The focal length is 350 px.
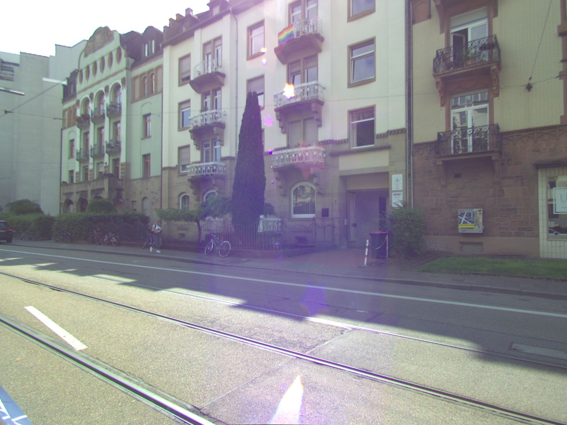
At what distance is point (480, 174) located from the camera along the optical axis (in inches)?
608

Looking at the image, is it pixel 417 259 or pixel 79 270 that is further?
pixel 417 259

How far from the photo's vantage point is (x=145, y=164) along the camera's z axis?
102 ft

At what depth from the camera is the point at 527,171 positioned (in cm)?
1450

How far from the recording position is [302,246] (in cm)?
1779

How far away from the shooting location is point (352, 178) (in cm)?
1960

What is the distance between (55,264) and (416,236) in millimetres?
14714

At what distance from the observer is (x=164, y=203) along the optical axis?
28266 mm

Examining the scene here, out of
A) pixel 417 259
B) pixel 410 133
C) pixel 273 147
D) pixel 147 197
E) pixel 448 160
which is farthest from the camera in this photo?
pixel 147 197

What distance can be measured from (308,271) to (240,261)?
3.57 metres

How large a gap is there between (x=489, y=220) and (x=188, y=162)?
67.5 feet

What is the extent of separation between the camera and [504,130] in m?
14.9

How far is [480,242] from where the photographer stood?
15.4 meters

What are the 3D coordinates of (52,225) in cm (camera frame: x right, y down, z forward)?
(-1968, 108, 2944)

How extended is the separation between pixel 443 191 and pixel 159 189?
2168 cm

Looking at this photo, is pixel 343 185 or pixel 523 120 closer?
pixel 523 120

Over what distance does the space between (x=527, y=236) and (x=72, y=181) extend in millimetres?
42522

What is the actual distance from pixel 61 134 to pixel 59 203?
7881mm

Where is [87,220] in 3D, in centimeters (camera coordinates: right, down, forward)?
(-1343, 51, 2373)

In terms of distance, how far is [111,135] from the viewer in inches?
1307

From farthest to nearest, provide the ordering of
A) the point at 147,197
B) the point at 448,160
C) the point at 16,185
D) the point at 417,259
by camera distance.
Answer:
the point at 16,185, the point at 147,197, the point at 448,160, the point at 417,259

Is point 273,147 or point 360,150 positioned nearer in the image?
point 360,150

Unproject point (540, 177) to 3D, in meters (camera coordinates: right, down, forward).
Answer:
(10.05, -1.34, 14.23)
